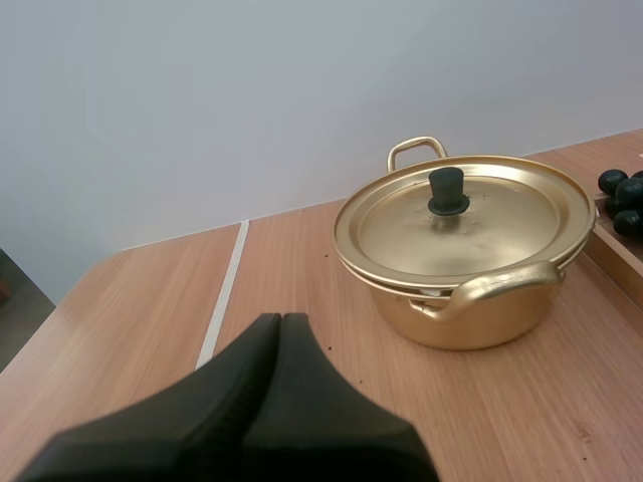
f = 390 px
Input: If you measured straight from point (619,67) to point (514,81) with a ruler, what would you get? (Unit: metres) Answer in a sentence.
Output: The Euclidean distance from point (619,67) to point (514,81) measures 0.110 metres.
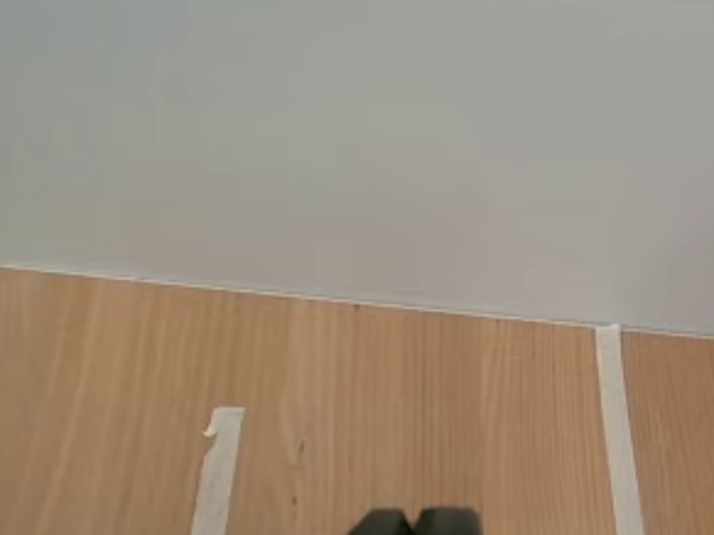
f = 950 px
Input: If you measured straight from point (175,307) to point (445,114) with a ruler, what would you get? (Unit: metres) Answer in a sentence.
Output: The Euclidean distance from point (175,307) to point (445,114) measures 0.153 metres.
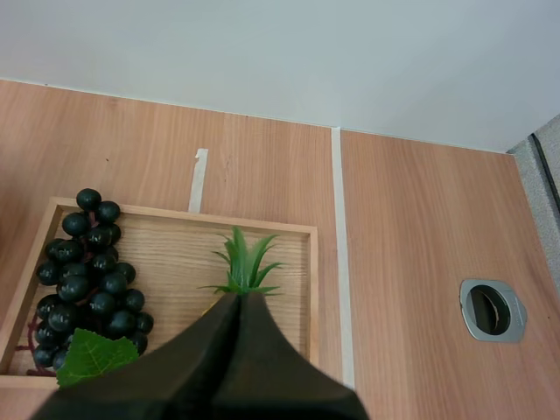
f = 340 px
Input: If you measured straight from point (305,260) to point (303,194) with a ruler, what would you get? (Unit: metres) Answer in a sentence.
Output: The Euclidean distance from point (305,260) to point (303,194) measures 0.082 metres.
